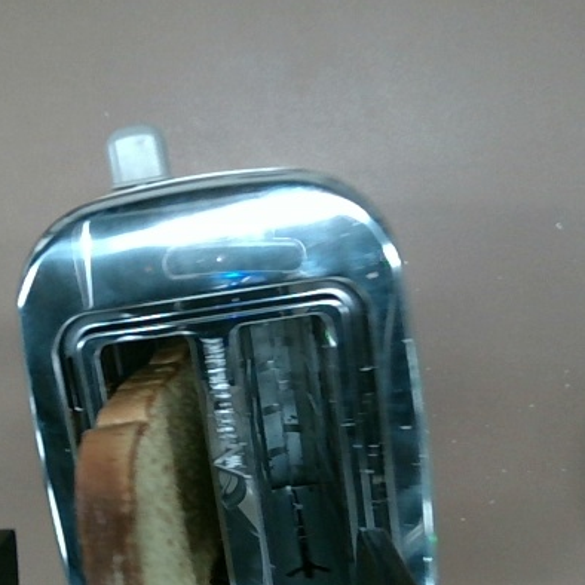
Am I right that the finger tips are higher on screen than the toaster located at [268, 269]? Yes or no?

No.

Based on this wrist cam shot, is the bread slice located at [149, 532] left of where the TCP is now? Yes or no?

Yes

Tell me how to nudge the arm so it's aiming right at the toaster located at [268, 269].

Slide 2.6 cm to the right and 7.8 cm up.

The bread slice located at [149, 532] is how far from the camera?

Close to 20.5 cm.

